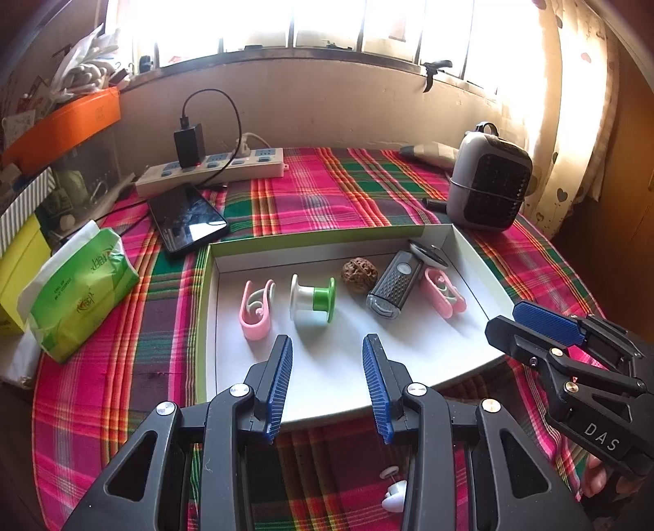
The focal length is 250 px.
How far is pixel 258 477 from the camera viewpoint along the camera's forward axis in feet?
0.369

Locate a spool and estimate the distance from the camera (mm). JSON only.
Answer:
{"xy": [312, 302], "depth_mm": 178}

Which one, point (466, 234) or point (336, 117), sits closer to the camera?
point (466, 234)

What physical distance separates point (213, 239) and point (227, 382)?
0.522ft

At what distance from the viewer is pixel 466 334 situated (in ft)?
0.624

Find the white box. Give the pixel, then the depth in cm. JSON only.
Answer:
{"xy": [469, 249], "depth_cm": 22.0}

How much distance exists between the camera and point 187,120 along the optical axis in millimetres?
294

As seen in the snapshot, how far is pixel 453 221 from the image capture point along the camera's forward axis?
1.005ft

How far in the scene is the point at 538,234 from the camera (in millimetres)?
337

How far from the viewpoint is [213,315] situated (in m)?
0.181

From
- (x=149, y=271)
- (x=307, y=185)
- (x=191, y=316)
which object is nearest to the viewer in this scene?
(x=191, y=316)

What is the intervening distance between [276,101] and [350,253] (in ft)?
1.292

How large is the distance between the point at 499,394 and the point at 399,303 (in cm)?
11.8

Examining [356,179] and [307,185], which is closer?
[307,185]

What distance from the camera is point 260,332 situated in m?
0.172

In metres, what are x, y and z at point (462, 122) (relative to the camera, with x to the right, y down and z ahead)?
(0.352, -0.403, 0.492)

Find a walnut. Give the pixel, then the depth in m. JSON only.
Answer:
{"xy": [359, 274], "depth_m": 0.200}

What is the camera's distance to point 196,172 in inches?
12.72

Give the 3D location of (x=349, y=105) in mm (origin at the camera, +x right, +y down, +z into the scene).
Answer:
(48, -366, 442)

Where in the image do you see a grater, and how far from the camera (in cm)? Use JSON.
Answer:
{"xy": [394, 288], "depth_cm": 19.0}
